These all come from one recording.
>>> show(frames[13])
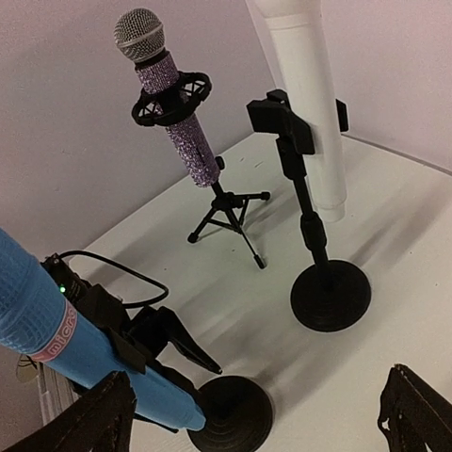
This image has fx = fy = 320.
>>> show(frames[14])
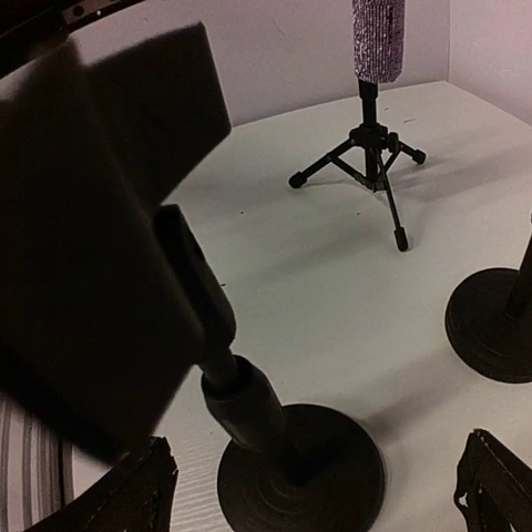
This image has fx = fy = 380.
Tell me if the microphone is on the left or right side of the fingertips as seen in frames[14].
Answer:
Right
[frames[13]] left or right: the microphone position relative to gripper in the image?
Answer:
Right
